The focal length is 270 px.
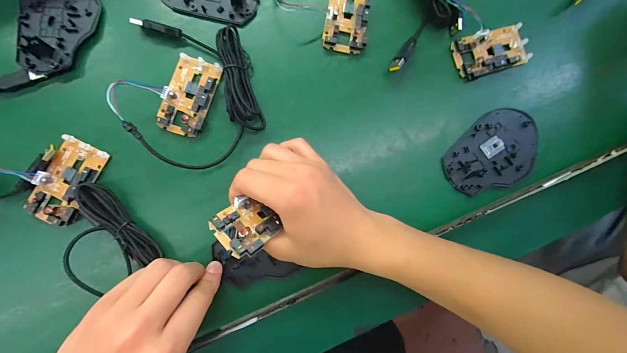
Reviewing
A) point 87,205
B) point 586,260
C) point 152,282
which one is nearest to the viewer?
point 152,282

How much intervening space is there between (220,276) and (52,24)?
0.302 meters

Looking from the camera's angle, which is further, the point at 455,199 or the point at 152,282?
the point at 455,199

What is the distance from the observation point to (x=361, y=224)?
0.742 feet

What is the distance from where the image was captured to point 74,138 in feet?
0.855

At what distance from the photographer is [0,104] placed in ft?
0.865

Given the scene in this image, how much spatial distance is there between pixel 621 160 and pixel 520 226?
0.445 ft

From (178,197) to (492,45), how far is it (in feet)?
1.214

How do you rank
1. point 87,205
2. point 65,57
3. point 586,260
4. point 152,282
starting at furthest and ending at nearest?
point 586,260 > point 65,57 > point 87,205 > point 152,282

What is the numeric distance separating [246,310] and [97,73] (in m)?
0.279

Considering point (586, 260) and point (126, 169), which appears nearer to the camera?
point (126, 169)

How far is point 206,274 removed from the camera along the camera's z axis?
239 millimetres

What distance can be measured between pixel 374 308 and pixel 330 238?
0.098 m

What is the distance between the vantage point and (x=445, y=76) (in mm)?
299

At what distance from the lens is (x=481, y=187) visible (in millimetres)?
279

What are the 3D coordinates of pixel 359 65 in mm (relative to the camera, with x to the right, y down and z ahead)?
(50, -120, 294)

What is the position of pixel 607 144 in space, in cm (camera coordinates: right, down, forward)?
(34.0, -3.7, 31.6)

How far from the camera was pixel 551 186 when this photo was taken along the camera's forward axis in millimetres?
288

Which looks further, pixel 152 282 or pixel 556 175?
pixel 556 175

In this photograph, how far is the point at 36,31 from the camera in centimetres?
26.8

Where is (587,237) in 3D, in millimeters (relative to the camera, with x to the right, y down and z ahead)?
(438, 97, 435)

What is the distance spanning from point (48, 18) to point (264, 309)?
36.2 centimetres

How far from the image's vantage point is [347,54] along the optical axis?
0.293m
